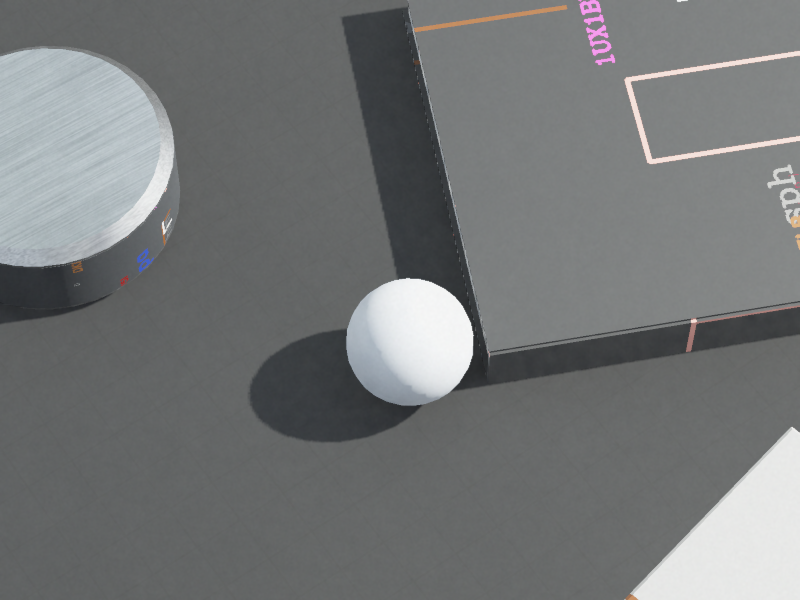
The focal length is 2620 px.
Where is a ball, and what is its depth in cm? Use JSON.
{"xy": [409, 342], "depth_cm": 80.1}
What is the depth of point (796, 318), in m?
0.836
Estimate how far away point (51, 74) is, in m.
0.854
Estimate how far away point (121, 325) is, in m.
0.847
